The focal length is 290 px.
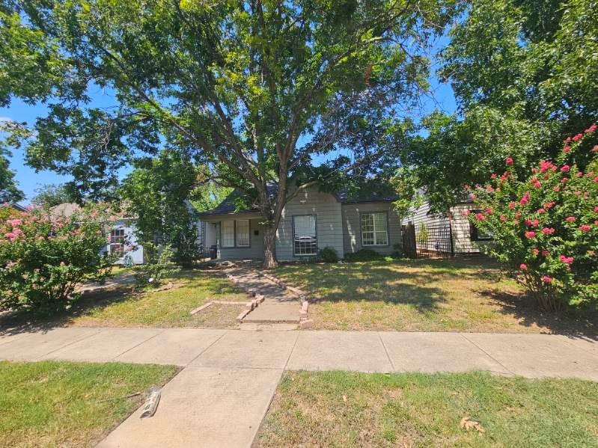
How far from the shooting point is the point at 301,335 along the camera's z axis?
4.71 m

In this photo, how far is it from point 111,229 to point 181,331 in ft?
14.9

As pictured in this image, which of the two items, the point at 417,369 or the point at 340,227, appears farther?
the point at 340,227

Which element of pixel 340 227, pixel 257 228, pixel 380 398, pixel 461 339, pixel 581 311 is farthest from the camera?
pixel 257 228

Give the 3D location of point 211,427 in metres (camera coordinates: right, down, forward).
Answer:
(-0.77, 1.79, 2.54)

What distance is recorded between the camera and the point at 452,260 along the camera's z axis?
1295cm

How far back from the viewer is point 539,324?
16.1ft

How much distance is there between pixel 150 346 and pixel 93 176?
10.1 metres

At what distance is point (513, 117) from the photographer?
27.0 ft

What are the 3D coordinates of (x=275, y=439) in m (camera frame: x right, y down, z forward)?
(-0.20, 1.78, 2.38)

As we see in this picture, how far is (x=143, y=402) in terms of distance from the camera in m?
2.97

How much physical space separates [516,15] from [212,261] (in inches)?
671

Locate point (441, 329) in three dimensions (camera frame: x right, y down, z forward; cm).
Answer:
(239, 176, 482)

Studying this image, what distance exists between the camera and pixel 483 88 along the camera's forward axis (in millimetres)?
9812

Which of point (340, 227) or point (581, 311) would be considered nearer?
point (581, 311)

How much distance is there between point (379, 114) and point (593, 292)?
9067 mm

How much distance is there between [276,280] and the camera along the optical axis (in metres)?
9.05

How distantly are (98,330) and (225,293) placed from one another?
9.67 ft

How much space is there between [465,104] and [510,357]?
9.74 m

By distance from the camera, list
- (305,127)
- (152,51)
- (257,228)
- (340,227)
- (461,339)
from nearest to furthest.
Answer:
1. (461,339)
2. (152,51)
3. (305,127)
4. (340,227)
5. (257,228)

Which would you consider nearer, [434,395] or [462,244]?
[434,395]

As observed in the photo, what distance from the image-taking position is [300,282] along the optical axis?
343 inches

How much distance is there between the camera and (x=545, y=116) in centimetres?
852
